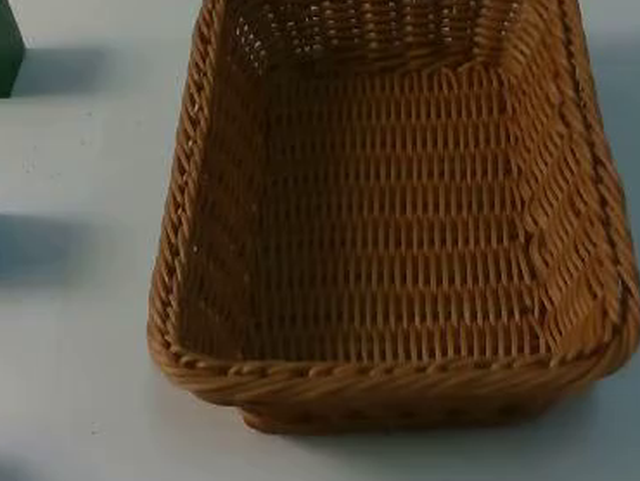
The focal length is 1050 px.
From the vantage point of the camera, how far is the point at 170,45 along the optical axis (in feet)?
2.190

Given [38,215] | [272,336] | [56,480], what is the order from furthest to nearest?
[38,215] → [272,336] → [56,480]

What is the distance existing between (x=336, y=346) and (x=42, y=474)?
5.65 inches

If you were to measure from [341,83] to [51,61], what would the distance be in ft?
0.613

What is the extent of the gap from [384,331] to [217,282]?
0.269 ft

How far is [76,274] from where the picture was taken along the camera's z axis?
538mm

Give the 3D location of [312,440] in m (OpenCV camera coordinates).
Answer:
(-0.003, 0.088, 0.457)

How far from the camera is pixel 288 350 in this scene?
0.490 metres

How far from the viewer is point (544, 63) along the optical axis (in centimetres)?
55.4

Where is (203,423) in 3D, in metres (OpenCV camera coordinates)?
(-0.052, 0.082, 0.467)

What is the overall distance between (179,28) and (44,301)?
23.2 cm

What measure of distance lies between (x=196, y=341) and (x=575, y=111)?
0.208 metres

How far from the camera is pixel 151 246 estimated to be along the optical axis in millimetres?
547

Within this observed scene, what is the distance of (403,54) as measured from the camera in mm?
623

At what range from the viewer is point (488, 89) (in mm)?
609

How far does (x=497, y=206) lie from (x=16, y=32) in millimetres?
321

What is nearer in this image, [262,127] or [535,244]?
[535,244]

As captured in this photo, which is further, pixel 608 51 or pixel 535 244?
pixel 608 51

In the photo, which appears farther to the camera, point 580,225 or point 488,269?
point 488,269

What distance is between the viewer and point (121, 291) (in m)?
0.527

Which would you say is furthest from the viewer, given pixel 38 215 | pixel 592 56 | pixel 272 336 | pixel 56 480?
pixel 592 56

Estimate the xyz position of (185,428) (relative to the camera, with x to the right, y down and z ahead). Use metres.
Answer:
(-0.060, 0.084, 0.467)

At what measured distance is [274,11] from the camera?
60.9cm
